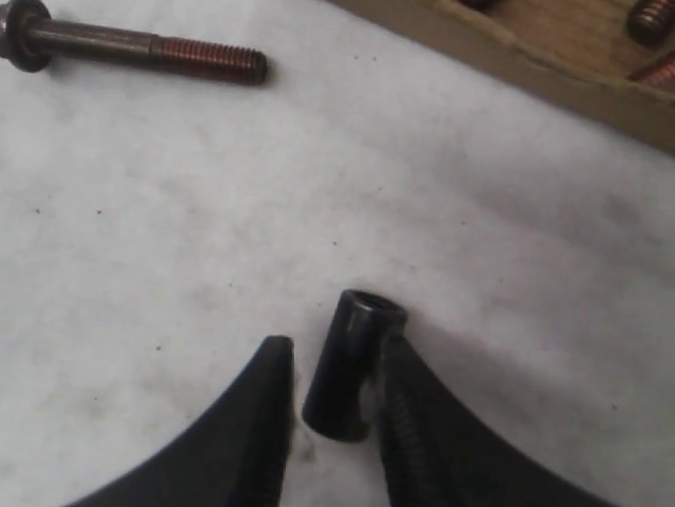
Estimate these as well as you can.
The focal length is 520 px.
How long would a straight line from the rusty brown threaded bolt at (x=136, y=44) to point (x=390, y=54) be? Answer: Around 0.067 m.
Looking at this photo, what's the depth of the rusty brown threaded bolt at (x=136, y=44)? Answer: About 0.138 m.
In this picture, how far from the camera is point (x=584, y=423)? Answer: 0.129 m or so.
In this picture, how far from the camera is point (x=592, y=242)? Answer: 0.129 m or so.
